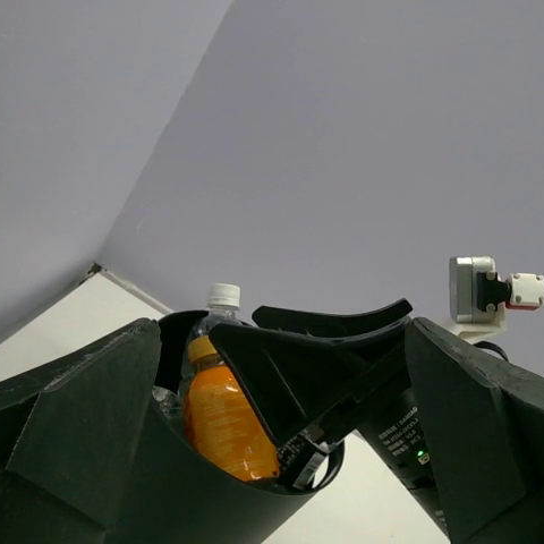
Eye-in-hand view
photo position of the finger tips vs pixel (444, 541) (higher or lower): Higher.
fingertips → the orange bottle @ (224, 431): 191 millimeters.
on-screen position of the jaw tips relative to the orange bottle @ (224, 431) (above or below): Above.
